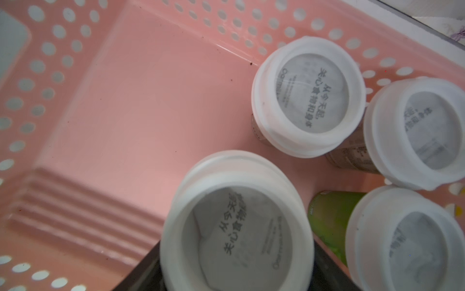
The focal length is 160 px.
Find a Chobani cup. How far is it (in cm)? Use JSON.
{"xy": [409, 146], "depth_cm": 10.0}
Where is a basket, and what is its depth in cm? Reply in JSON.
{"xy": [126, 80], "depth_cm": 16.4}
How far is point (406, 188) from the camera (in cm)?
10.6
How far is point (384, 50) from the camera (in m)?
0.12
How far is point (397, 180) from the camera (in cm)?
10.6
